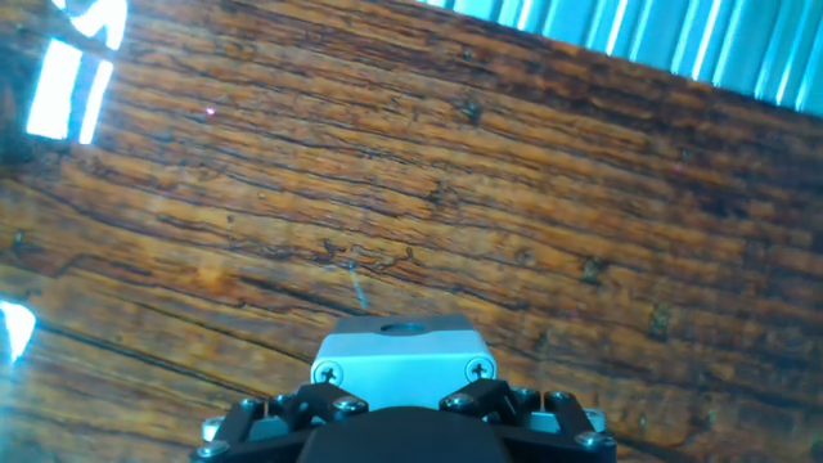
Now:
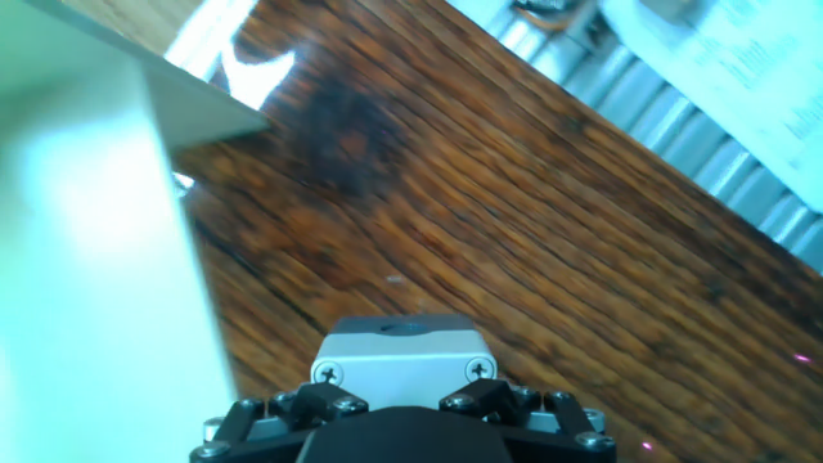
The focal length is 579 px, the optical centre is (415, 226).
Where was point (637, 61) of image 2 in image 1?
out of view
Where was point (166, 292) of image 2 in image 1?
out of view
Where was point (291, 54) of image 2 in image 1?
out of view
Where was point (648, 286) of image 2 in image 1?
[404, 134]
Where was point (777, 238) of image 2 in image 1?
[520, 27]
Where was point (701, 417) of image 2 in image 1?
[515, 254]
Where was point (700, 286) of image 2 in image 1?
[458, 112]
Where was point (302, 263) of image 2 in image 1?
[1, 262]
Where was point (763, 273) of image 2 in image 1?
[519, 71]
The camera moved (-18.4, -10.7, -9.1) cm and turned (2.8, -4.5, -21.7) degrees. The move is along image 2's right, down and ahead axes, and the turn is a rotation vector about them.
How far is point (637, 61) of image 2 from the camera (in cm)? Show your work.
Match in image 1: out of view, so can't triangulate
Estimated depth ~ 59.1 cm
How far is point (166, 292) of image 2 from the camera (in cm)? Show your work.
Match in image 1: out of view, so can't triangulate
Estimated depth ~ 34.7 cm
